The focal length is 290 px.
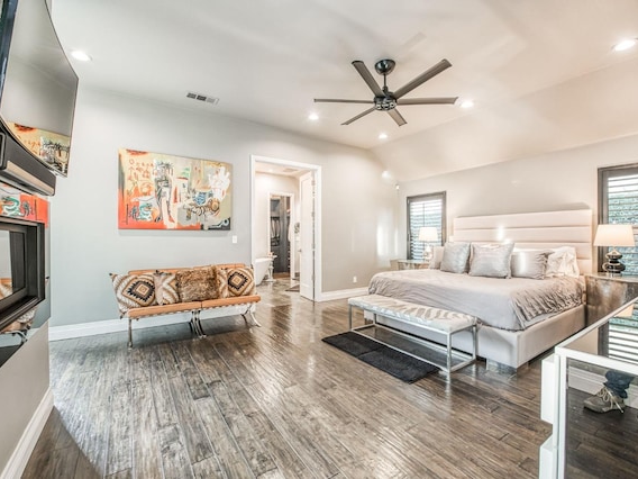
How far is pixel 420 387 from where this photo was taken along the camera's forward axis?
7.84 ft

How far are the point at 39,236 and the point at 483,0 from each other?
3.59 metres

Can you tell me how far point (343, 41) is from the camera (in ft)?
8.92

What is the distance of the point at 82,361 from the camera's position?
9.37ft

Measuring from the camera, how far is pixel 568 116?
12.3ft

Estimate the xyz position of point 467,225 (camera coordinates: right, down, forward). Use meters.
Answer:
(2.66, -0.25, 5.20)

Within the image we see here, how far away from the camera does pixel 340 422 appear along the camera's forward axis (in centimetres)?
194

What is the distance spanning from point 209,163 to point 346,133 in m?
2.41

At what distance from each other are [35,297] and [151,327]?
2.32m

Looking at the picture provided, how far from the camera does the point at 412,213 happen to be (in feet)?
21.1

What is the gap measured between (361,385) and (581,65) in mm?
3915

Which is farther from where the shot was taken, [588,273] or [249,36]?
[588,273]

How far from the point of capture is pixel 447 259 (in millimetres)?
4339

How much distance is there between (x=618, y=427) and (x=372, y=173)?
519 cm

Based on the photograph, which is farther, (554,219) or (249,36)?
(554,219)

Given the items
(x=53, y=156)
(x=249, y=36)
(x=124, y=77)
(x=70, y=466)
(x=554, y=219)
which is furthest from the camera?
(x=554, y=219)

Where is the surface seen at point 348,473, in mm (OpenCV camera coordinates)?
(155, 1212, 1510)

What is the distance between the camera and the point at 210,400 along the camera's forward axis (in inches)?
86.7

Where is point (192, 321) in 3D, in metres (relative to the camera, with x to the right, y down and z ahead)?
(-1.68, 1.08, 3.89)

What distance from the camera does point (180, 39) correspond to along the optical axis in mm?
2711

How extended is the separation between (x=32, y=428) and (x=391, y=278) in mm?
3436

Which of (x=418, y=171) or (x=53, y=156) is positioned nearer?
(x=53, y=156)

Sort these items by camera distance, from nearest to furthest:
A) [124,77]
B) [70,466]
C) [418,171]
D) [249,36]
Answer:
[70,466] < [249,36] < [124,77] < [418,171]
